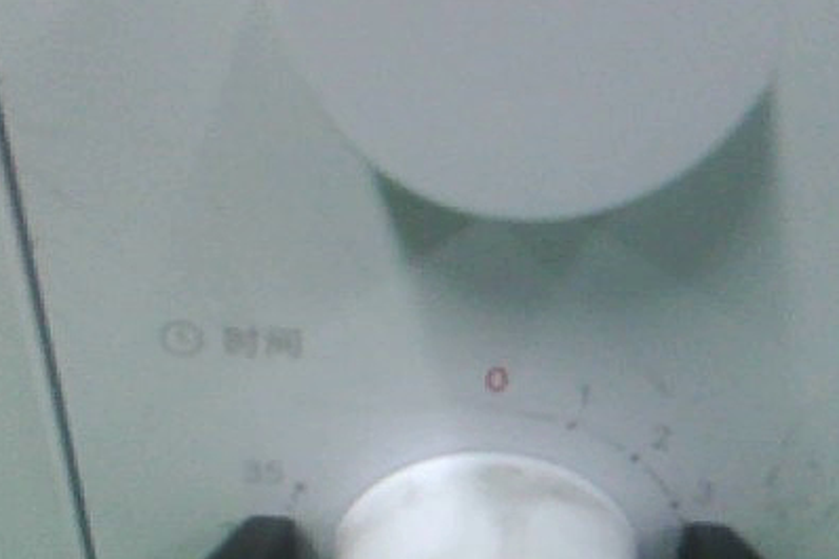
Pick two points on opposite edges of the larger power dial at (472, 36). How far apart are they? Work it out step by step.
Real size: about 3.5 cm
Edges: (281, 36), (776, 36)
Size in the image = 776 - 281 = 495 px
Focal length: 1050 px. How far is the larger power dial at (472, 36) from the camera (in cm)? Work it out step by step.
Distance from the camera = focal length * real size / size in the image = 1050 * 3.5 / 495 = 7.4 cm
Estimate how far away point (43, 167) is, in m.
0.096
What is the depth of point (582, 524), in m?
0.109
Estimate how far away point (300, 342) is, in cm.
10.7
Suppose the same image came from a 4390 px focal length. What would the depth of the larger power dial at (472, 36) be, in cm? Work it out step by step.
Distance from the camera = focal length * real size / size in the image = 4390 * 3.5 / 495 = 31.0 cm
